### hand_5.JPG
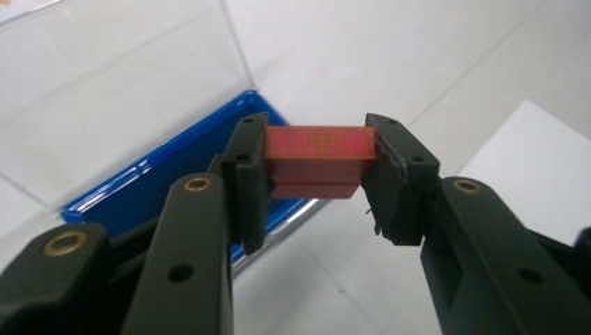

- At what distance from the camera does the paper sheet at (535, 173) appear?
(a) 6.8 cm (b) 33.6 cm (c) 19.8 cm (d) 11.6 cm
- (c) 19.8 cm
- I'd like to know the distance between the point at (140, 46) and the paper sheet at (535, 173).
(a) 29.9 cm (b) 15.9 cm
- (a) 29.9 cm
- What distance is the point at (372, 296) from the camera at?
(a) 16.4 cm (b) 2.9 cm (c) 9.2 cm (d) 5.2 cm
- (a) 16.4 cm
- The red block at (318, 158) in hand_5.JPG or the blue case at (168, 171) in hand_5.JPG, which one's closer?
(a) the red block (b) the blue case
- (a) the red block
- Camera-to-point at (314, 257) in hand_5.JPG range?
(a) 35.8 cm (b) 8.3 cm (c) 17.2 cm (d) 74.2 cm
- (c) 17.2 cm
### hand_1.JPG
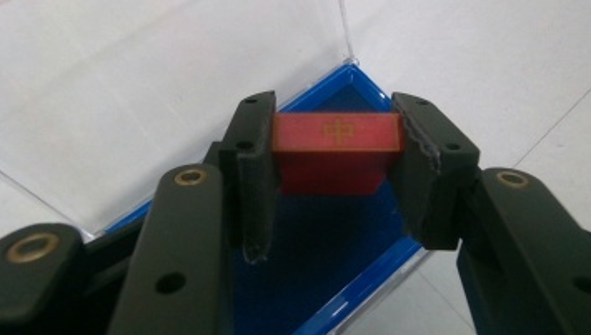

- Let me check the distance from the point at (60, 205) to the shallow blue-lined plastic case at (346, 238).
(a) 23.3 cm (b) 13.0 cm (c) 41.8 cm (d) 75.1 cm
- (b) 13.0 cm
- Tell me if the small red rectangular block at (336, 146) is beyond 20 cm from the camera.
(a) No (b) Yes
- (a) No
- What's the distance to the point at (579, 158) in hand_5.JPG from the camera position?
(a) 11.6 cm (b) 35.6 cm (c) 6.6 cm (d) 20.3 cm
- (d) 20.3 cm
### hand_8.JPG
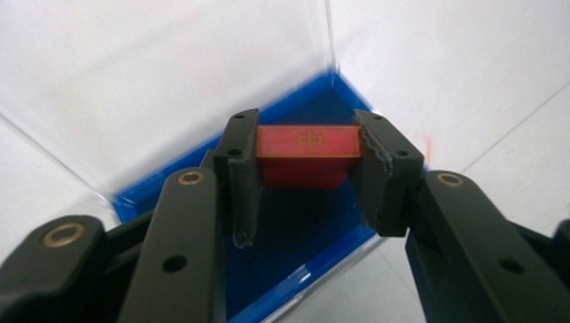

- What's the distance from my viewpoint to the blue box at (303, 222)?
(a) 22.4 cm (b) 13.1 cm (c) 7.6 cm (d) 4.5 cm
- (b) 13.1 cm
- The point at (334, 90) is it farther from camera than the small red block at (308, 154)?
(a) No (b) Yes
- (b) Yes
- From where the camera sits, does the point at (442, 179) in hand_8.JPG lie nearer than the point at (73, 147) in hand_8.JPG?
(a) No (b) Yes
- (b) Yes
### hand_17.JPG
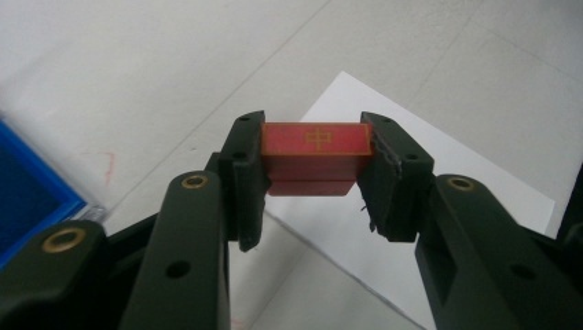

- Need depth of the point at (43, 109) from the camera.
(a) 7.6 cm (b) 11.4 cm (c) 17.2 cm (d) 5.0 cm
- (c) 17.2 cm
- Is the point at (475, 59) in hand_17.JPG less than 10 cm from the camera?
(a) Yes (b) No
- (b) No
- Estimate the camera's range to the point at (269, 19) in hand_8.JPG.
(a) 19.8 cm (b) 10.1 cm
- (a) 19.8 cm
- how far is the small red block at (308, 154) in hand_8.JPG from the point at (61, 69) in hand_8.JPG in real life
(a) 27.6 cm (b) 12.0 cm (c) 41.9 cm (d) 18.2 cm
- (d) 18.2 cm
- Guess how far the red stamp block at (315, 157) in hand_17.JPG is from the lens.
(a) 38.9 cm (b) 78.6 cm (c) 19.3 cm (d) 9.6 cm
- (d) 9.6 cm
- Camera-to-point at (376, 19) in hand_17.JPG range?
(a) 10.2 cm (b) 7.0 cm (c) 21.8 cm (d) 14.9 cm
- (c) 21.8 cm
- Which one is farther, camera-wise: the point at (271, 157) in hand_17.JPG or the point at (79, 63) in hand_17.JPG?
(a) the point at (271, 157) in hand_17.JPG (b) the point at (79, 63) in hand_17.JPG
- (b) the point at (79, 63) in hand_17.JPG
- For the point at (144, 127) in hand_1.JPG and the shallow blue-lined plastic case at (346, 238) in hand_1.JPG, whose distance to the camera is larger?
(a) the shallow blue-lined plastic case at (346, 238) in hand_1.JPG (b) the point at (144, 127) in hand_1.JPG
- (b) the point at (144, 127) in hand_1.JPG
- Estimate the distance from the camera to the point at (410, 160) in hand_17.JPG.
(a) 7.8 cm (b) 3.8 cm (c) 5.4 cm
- (a) 7.8 cm
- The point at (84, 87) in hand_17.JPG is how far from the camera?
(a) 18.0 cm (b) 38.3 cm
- (a) 18.0 cm
